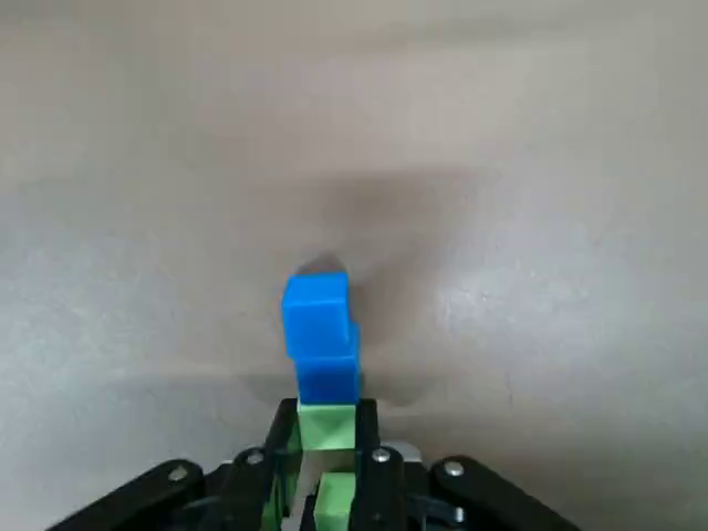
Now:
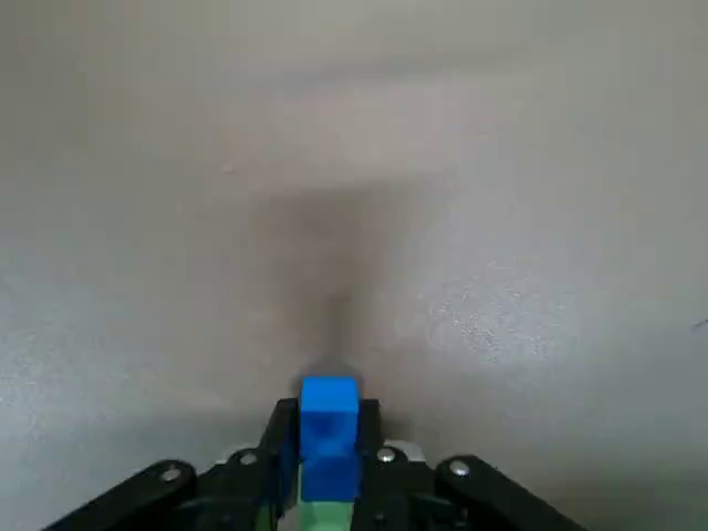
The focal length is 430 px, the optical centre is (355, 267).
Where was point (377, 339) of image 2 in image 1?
[409, 221]
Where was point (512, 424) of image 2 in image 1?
[555, 337]
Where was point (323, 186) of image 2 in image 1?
[359, 27]
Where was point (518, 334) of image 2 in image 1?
[573, 230]
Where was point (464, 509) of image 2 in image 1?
on the gripper
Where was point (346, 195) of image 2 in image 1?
[385, 40]
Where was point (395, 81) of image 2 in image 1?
out of view
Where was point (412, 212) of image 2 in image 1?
[461, 67]
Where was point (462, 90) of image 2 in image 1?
out of view
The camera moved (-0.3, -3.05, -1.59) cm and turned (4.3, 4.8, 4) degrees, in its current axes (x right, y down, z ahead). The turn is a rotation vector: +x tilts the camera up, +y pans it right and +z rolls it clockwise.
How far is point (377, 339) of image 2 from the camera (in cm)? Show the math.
Same point in image 1: (409, 221)
Lens distortion: small
With the camera's turn undone = (409, 221) rotated by (-4.3, -4.8, -4) degrees = (370, 251)
Disparity in y = 251 − 339 = -88 px
Pixels from centre = 251 − 267 = -16 px
Depth = (focal length × move down − pixels from centre × move ahead) / disparity = (430 × (-3.05) − (-16) × (-1.59)) / (-88) = (-1311.5 − 25.44) / (-88) = -1336.94 / (-88) = 15.2 cm
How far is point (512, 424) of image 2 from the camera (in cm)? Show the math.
Same point in image 1: (555, 337)
Lens distortion: small
With the camera's turn undone = (555, 337) rotated by (-4.3, -4.8, -4) degrees = (520, 355)
Disparity in y = 355 − 424 = -69 px
Pixels from centre = 355 − 267 = 88 px
Depth = (focal length × move down − pixels from centre × move ahead) / disparity = (430 × (-3.05) − 88 × (-1.59)) / (-69) = (-1311.5 − (-139.92)) / (-69) = -1171.58 / (-69) = 17.0 cm
